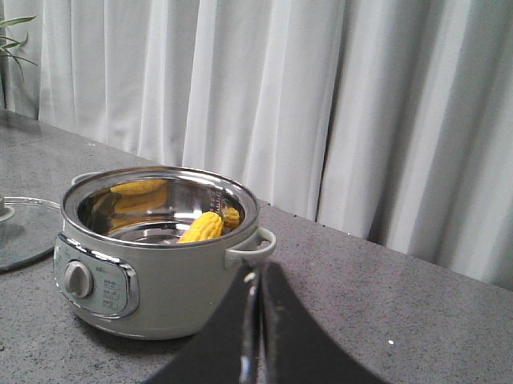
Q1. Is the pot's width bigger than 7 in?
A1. yes

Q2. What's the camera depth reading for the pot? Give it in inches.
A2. 15.7

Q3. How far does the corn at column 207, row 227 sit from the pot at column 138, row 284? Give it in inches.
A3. 5.8

